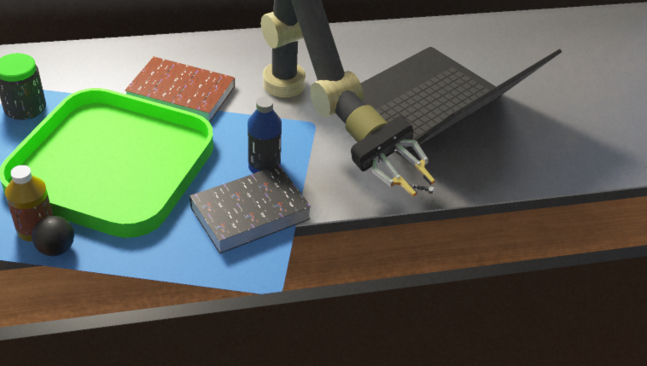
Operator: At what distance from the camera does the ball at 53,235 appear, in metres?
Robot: 1.36
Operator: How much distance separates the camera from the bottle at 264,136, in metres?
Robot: 1.50
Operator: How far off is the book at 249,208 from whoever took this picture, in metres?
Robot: 1.46
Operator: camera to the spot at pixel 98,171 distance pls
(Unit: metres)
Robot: 1.55
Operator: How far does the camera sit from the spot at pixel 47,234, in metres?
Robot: 1.36
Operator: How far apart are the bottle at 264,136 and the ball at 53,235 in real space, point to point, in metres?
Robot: 0.39
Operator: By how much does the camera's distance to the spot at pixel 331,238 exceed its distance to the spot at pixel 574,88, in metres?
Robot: 0.57
